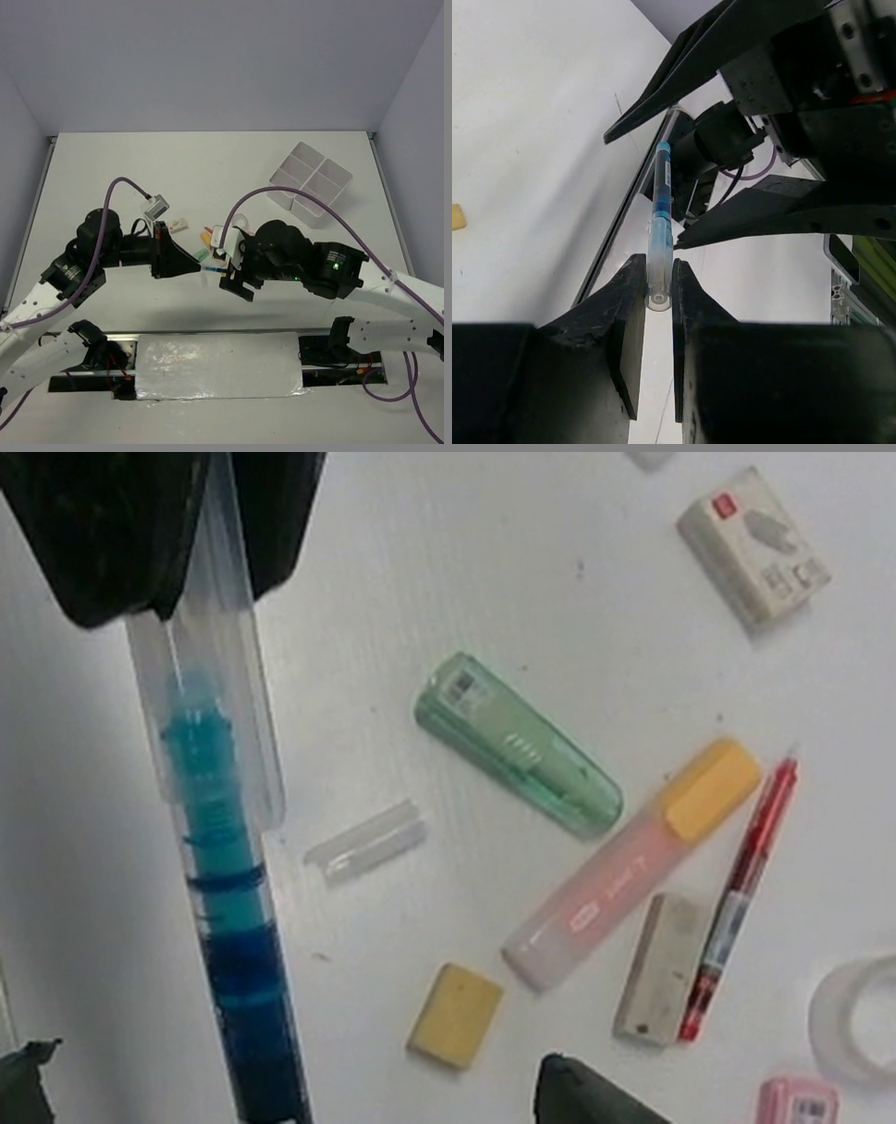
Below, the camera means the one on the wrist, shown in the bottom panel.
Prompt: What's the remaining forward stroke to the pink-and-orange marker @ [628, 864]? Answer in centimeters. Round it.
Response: 18 centimeters

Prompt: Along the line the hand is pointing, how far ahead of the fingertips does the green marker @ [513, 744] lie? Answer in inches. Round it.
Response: 8 inches

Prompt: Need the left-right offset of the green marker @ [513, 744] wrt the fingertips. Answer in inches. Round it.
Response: 3 inches right

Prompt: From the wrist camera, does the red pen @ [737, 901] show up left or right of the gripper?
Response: right

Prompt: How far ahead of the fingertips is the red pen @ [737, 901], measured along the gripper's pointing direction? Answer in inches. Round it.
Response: 7 inches

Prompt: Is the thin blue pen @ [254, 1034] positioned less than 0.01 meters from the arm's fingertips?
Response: no

